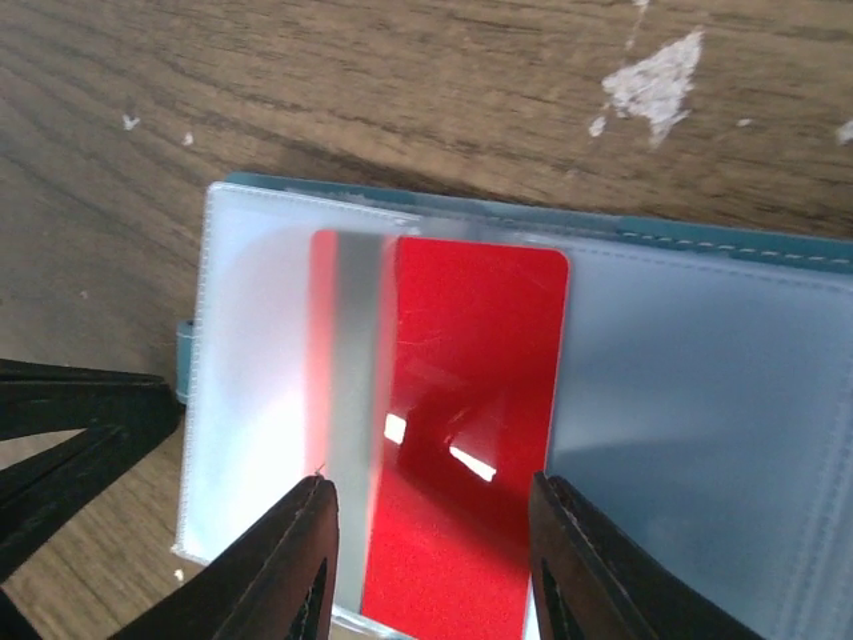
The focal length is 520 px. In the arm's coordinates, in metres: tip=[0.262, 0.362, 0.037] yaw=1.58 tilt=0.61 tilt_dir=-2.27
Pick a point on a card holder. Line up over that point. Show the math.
Card holder: at (703, 416)
Spot straight below the gripper: (449, 494)
Offset right in the picture ≈ 0.043 m
Offset up in the picture ≈ 0.020 m
Picture right, in the arm's axes = (cos(yaw), sin(yaw)) = (cos(1.58), sin(1.58)) = (-0.009, 1.000)
Picture up, in the arm's axes = (-sin(yaw), cos(yaw)) = (-1.000, -0.009)
Move = offset right × picture right + offset up × picture up = 0.043 × (-0.009, 1.000) + 0.020 × (-1.000, -0.009) = (-0.020, 0.043) m
Target = tip + move = (0.262, 0.362) + (-0.020, 0.043) = (0.242, 0.405) m
Length of the move = √((-0.020)² + 0.043²) = 0.047 m
Already lined up (within 0.02 m)? 0.047 ≥ 0.02, so no
